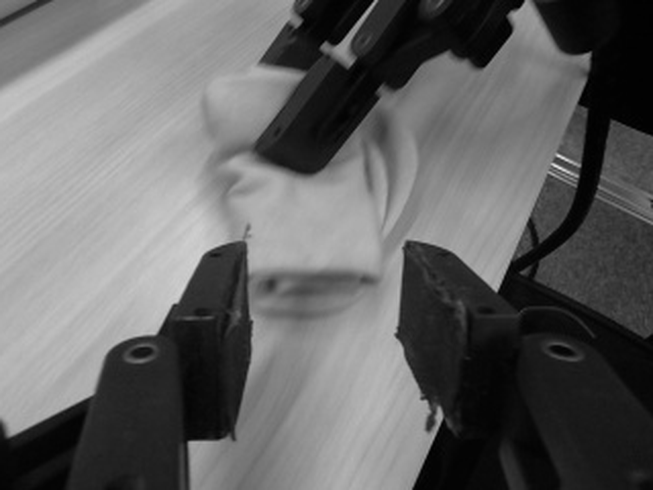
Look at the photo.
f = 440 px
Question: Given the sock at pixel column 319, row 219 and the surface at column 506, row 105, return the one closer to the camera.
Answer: the sock at pixel column 319, row 219

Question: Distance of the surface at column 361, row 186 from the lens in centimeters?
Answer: approx. 16.2 cm

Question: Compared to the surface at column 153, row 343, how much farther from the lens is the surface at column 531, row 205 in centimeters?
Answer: approx. 12.4 cm

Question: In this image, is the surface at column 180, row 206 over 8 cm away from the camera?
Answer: yes

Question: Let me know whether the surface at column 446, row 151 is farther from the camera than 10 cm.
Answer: yes

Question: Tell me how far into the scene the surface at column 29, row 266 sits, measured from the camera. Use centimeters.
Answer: approx. 13.5 cm

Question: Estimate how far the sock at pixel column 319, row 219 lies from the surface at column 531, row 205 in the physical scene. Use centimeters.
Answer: approx. 9.7 cm

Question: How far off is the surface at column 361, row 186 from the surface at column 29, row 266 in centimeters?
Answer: approx. 11.5 cm

